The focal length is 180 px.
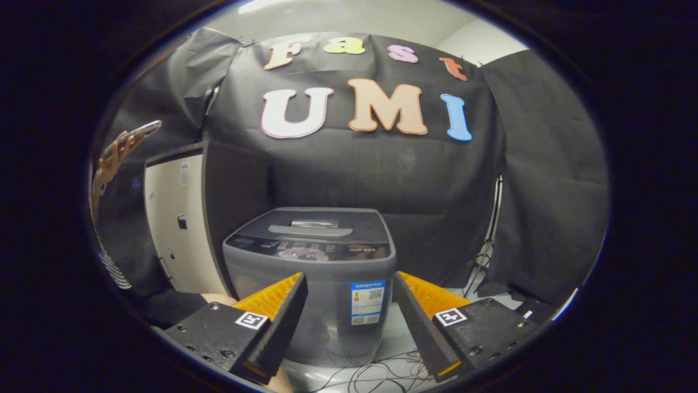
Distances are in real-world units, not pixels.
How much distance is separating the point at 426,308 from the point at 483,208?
0.995m

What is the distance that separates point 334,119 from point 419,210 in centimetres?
55.4

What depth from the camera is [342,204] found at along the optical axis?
26.50 inches

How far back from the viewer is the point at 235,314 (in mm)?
61

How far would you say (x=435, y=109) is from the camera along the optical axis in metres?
0.687

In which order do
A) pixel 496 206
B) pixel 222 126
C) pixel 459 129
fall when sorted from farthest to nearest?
pixel 496 206 > pixel 459 129 > pixel 222 126

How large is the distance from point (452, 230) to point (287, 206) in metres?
0.774

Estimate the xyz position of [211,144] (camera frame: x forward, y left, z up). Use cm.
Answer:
(26.5, 29.5, 14.0)

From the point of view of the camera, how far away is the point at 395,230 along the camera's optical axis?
2.394 ft

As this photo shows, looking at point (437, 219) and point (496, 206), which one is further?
point (496, 206)

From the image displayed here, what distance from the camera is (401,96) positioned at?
0.645 metres

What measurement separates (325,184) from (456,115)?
776 millimetres

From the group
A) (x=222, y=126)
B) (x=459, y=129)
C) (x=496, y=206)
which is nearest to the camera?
(x=222, y=126)

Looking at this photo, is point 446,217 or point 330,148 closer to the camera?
point 330,148

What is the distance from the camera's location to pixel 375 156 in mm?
665

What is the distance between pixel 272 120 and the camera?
0.589 m

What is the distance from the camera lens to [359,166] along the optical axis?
0.660 metres

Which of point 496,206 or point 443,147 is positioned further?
point 496,206

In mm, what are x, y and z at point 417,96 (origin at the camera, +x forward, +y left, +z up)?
(658, -304, 575)

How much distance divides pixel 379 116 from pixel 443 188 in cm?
45.5

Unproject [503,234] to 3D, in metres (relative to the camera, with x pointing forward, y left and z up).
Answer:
(0.891, -1.029, -0.246)

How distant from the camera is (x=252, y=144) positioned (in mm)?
587

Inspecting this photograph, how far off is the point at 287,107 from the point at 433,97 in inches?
27.40
